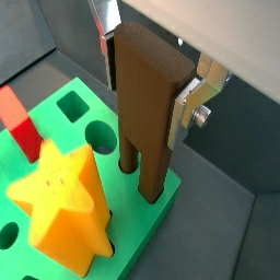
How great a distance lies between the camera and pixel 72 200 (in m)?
0.100

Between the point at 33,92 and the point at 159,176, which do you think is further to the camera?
the point at 33,92

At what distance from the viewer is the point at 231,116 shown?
0.243 meters

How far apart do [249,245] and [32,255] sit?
0.843ft

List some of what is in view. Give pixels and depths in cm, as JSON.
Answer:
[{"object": "green board", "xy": [49, 130], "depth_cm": 25.2}, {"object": "yellow star prism", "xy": [61, 202], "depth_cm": 9.9}]

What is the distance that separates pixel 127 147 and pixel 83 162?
8.8 cm

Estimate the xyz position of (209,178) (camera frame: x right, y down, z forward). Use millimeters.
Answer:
(117, 47, 274)

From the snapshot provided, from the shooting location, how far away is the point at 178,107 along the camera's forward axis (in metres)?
0.109

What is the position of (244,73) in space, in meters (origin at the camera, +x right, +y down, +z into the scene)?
(0.042, -0.019, 0.066)

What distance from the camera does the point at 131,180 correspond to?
0.217m

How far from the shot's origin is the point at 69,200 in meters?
0.100

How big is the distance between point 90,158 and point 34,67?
0.386 meters

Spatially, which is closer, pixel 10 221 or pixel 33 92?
pixel 10 221

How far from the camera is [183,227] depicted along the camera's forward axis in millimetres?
239

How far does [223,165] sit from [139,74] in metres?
0.216

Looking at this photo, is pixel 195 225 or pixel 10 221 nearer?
pixel 10 221

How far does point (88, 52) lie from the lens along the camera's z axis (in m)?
0.373

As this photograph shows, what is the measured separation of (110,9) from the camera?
0.134 m
